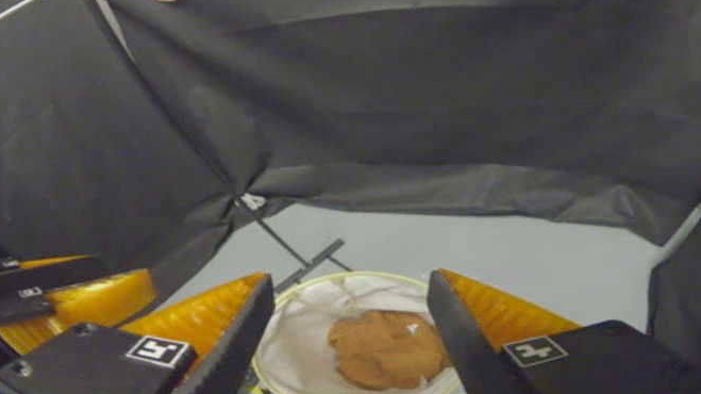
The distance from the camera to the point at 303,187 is 1175 mm.
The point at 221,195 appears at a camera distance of 1074 mm.
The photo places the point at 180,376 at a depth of 64 mm.
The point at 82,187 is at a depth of 822 mm.
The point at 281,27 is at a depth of 692 mm.
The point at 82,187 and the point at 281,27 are 914 mm apart.
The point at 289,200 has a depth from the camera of 1224 mm.
